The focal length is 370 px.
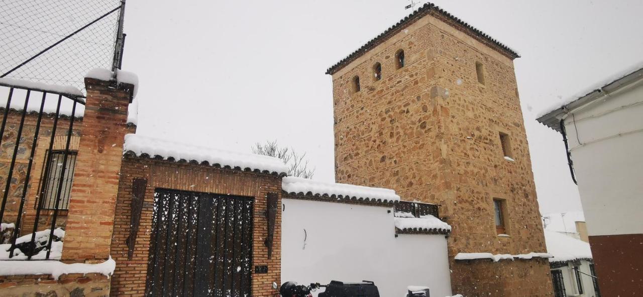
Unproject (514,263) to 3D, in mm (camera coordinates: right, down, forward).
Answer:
(5411, 3223, 10312)

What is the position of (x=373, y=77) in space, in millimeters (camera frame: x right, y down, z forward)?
(1792, -2458, 12688)

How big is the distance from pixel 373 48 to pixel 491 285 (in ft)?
26.8

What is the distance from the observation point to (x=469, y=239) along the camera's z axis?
9672 millimetres

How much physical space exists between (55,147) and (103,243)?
5659mm

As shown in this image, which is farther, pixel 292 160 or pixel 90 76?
pixel 292 160

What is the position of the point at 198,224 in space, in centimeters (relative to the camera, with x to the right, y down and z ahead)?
(-200, 124, 598)

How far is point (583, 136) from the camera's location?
18.7 ft

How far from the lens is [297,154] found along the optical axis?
29.4 metres

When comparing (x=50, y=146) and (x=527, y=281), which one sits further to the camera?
(x=527, y=281)

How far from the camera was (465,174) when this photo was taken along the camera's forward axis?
1025 cm

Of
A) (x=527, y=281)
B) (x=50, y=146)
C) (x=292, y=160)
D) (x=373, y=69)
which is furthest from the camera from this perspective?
(x=292, y=160)

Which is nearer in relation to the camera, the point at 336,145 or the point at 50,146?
the point at 50,146

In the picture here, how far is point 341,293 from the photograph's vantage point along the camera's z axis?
19.5ft

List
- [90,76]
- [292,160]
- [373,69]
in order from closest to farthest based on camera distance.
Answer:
[90,76] < [373,69] < [292,160]

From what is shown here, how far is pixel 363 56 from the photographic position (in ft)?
43.1

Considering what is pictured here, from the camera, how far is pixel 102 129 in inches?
160

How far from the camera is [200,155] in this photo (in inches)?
234

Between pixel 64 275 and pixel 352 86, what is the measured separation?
11065 millimetres

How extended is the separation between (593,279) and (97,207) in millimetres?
21409

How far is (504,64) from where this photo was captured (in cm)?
1309

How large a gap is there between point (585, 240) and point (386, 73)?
23.5 metres

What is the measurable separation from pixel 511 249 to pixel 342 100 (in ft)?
23.9
